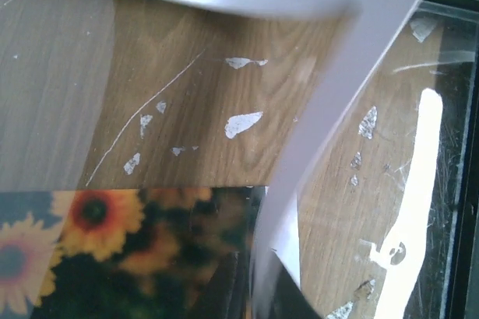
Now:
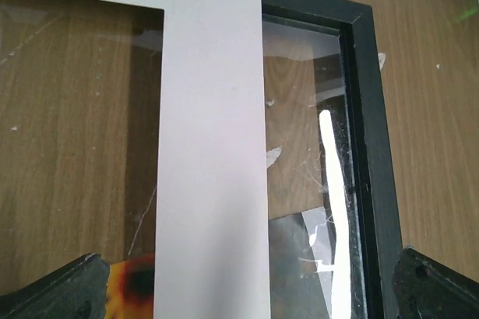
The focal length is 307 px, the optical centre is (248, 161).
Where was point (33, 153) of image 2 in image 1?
[26, 81]
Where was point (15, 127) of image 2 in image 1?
[16, 56]
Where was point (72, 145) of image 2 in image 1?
[58, 78]
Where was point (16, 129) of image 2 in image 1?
[17, 58]
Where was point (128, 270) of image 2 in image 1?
[83, 199]
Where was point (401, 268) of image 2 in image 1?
on the gripper
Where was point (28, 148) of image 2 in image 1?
[23, 75]
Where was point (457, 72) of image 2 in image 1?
out of view
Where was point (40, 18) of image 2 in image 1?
out of view
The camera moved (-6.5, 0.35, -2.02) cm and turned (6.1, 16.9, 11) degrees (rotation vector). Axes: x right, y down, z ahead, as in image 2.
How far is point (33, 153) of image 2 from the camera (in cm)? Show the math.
Same point in image 1: (26, 81)
Lens distortion: small
Without the rotation = (26, 81) rotated by (-6.1, -16.9, -11) degrees = (-163, 162)
Disparity in x = -163 - 33 = -196 px
Pixels from centre = -163 - 248 = -411 px
Depth = (focal length · move right - pixels from centre · move ahead) / disparity = (307 · (-6.5) - (-411) · (-2.02)) / (-196) = (-1995.5 - 830.22) / (-196) = -2825.72 / (-196) = 14.4 cm
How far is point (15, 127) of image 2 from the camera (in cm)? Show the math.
Same point in image 1: (16, 56)
Lens distortion: small
Without the rotation = (16, 56) rotated by (-6.1, -16.9, -11) degrees = (-184, 132)
Disparity in x = -184 - 15 = -199 px
Pixels from centre = -184 - 248 = -432 px
Depth = (focal length · move right - pixels from centre · move ahead) / disparity = (307 · (-6.5) - (-432) · (-2.02)) / (-199) = (-1995.5 - 872.64) / (-199) = -2868.14 / (-199) = 14.4 cm
